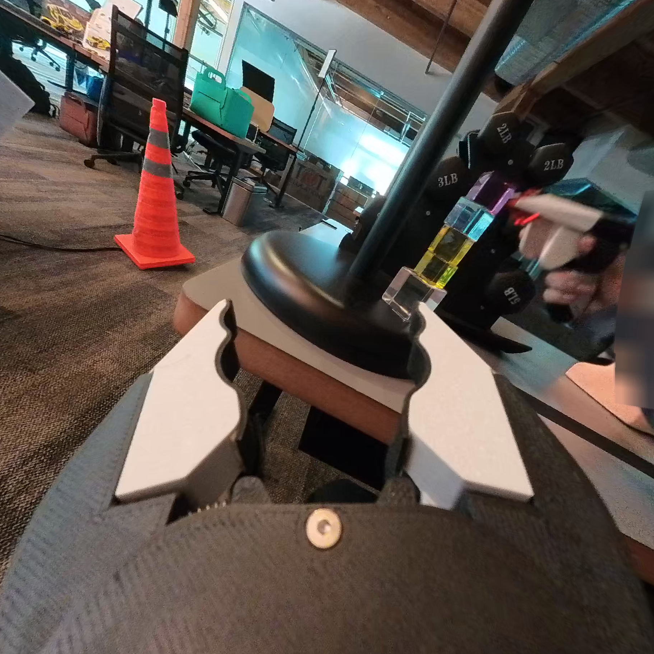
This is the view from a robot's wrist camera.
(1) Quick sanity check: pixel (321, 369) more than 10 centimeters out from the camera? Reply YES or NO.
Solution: YES
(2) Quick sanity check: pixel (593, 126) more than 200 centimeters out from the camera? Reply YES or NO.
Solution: YES
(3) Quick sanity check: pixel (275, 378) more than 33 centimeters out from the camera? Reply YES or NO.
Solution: NO
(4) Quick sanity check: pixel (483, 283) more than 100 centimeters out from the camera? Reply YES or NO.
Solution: NO
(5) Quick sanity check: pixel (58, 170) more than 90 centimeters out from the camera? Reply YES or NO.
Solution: YES
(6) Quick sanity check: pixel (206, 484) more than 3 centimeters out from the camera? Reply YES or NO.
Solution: YES
